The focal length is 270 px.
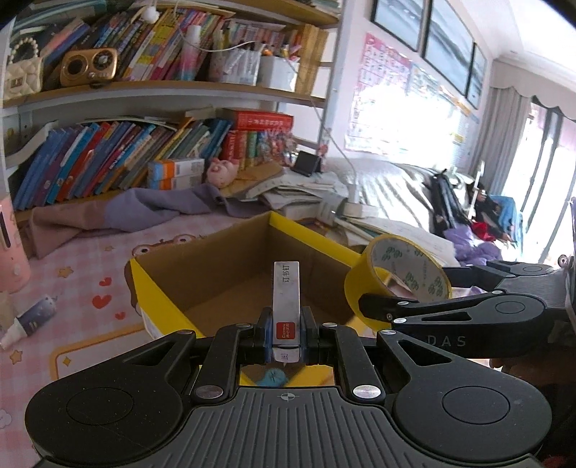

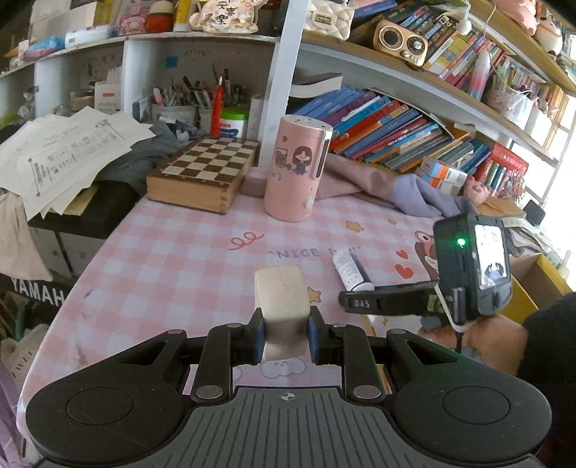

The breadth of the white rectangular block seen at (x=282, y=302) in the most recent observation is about 0.023 m.
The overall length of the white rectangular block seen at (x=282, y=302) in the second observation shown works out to 0.050 m.
